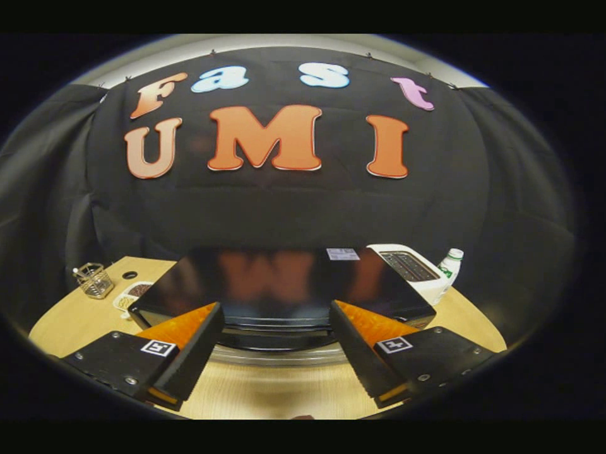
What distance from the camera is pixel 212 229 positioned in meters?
0.649

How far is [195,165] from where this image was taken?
1.888ft

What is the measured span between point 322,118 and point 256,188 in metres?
0.331

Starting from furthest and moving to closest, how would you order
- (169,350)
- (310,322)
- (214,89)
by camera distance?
(214,89) > (310,322) > (169,350)

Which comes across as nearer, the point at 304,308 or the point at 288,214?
the point at 304,308

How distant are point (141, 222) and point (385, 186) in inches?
36.87

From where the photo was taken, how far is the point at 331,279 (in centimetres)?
25.0

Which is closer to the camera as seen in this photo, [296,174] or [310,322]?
[310,322]

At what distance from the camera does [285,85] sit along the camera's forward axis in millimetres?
488

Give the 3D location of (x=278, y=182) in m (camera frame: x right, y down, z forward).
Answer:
(-0.074, -0.156, 0.606)

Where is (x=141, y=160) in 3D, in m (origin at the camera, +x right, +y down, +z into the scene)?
(-0.603, -0.304, 0.551)

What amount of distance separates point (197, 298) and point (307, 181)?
0.507 m

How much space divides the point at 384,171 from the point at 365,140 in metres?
0.127

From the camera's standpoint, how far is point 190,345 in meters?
0.072

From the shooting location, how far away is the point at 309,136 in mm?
557

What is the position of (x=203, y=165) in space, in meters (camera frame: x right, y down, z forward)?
(-0.317, -0.234, 0.577)

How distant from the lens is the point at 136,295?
368mm

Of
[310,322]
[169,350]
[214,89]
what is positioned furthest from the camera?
[214,89]

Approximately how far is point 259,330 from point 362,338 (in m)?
0.105

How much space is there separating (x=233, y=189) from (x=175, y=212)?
249 millimetres

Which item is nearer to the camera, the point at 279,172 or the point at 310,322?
the point at 310,322

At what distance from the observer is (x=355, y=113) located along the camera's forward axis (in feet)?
1.752

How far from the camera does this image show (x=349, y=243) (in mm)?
675
